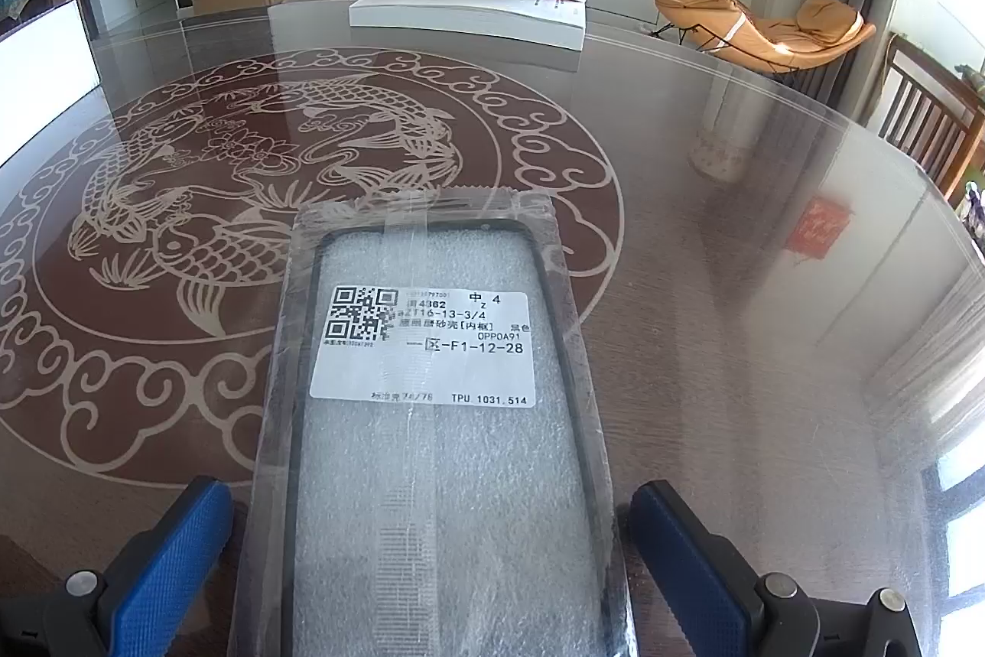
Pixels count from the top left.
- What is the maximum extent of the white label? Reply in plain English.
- It comes to about 59 mm.
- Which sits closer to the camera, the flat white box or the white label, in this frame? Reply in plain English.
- The white label is nearer.
